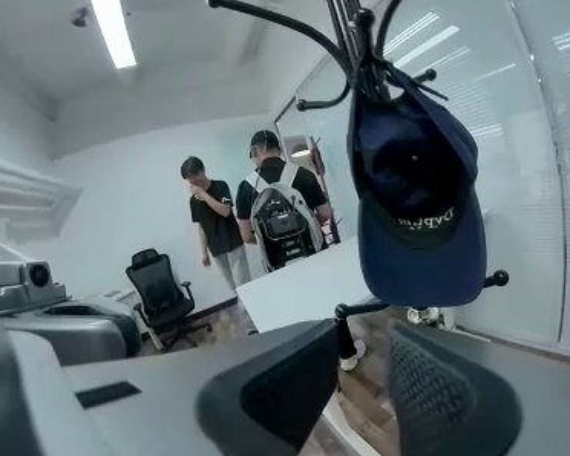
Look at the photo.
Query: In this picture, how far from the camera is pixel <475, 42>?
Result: about 62.5 centimetres
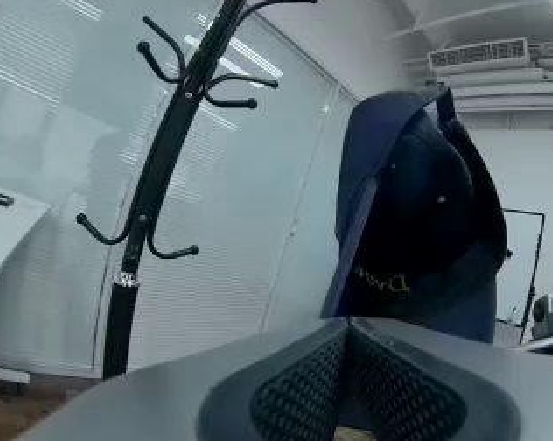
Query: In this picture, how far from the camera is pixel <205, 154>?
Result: about 141.2 centimetres
